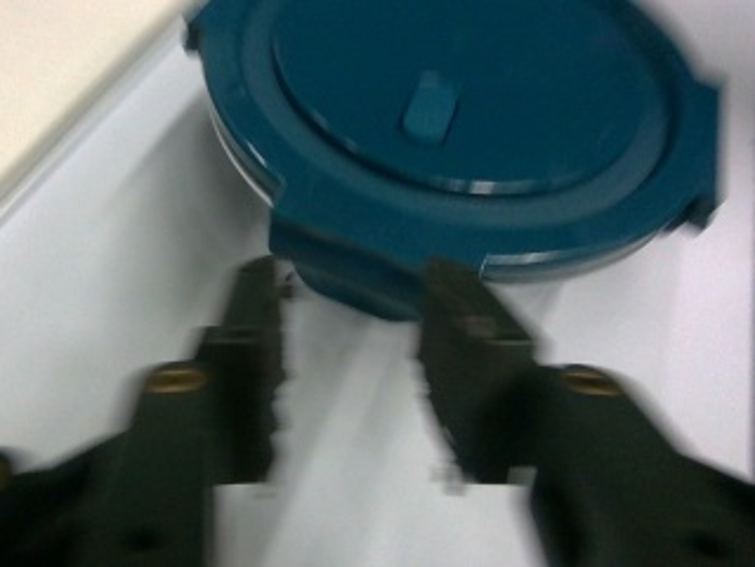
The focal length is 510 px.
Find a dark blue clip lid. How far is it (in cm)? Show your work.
Position in the image: (465, 107)
Edges: (234, 160), (718, 160)
Apparent span = 718 - 234 = 484 px
Physical span ≈ 12.2 cm
Distance = focal length × physical span / apparent span = 510 × 12.2 / 484 = 12.9 cm
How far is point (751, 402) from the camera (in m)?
0.169
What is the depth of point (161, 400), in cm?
6.6
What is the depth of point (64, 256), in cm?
18.3
